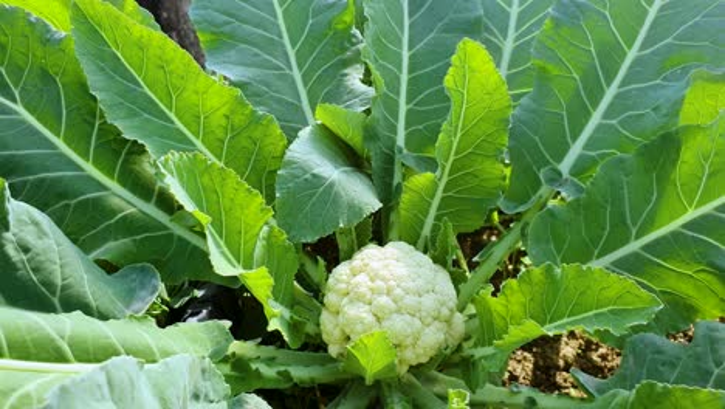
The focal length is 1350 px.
> If I'm looking through this camera, how far away is the green leaf at (462, 152)? Tell me briefly.
Roughly 4.6 feet from the viewpoint.
> Is the cauliflower floret more than 7.3 feet from where the picture was taken? Yes or no?
no
> Estimate how far from the lens the plant stem at (501, 251) is. Tell me briefly.
It's about 4.8 feet away.
> Tell me how far into the scene the dark green leaf at (321, 188) sits, measured from the camera. Tell me briefly.
The depth is 4.4 feet.
> Depth to the spot at (346, 92), please. Tell me briefly.
Estimated at 4.9 feet.
> I'd like to know the distance between the cauliflower floret at (392, 304) and the green leaf at (462, 152). Tell me briefly.
Approximately 0.6 feet.
